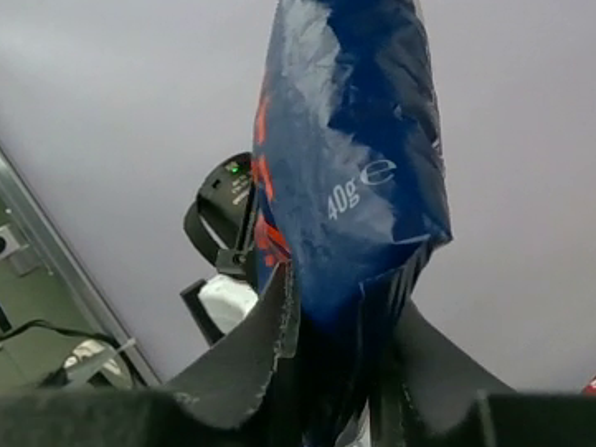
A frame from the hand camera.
From the lens, point [27, 264] is about 0.861 m away.
Point [217, 89] sits 0.833 m from the camera.
Of point [392, 373] and point [510, 169], the more remote from the camera is point [510, 169].
Along the camera's viewing axis, point [109, 187] is 0.857 m out.
Point [182, 272] appears at a camera distance of 0.866 m.
Point [142, 66] is at a depth of 0.835 m.
Point [142, 66] and point [392, 373] sit about 0.804 m from each other.
